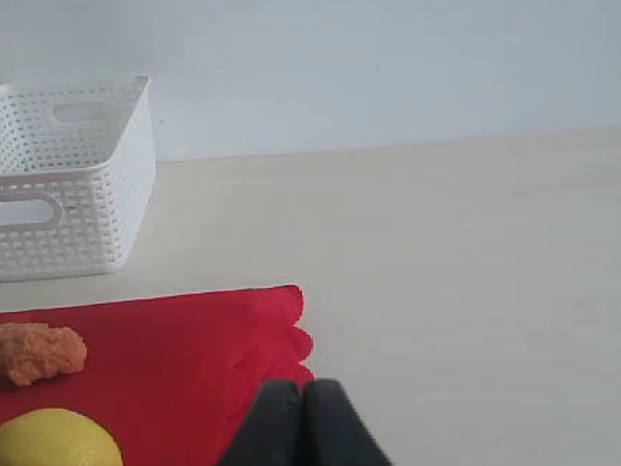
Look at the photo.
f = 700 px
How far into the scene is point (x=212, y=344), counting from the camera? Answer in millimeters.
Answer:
about 422 mm
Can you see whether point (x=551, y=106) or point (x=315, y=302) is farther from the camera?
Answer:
point (x=551, y=106)
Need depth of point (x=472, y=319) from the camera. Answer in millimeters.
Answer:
about 454 mm
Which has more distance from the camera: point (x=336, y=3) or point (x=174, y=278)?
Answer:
point (x=336, y=3)
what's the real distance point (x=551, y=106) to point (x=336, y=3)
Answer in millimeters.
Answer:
about 235 mm
